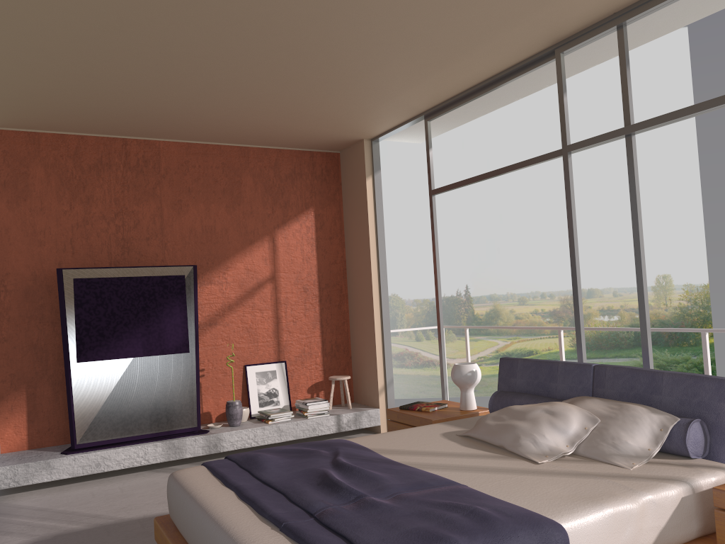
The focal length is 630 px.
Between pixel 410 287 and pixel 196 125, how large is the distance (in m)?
18.1

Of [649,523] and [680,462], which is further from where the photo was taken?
[680,462]

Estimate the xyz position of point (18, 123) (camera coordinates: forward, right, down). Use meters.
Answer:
(5.56, -3.04, -1.31)

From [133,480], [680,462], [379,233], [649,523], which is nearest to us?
[649,523]

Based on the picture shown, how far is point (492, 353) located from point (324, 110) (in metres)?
18.6

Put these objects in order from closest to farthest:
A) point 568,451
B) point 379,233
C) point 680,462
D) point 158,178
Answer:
point 680,462 < point 568,451 < point 158,178 < point 379,233

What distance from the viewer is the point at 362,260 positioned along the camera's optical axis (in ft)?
22.5

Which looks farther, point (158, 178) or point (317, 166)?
point (317, 166)

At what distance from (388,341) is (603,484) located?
4.08m

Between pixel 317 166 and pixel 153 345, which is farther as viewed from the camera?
pixel 317 166

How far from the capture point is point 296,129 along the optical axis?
625 cm

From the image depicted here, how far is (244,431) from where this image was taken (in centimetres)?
593

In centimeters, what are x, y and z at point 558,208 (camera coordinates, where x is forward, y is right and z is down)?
(2270, 710, -229)

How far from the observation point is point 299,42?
13.7 ft

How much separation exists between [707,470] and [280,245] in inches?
191

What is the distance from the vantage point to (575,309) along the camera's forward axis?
4383mm

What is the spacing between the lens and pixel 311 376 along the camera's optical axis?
22.7 ft

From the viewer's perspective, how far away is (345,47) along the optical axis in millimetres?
4314

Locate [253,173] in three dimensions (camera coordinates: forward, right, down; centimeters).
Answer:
(676, -118, -106)

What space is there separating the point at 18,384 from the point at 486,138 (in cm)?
2018

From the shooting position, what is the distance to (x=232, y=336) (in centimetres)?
653

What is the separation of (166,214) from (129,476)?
249cm

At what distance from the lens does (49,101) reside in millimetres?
5043
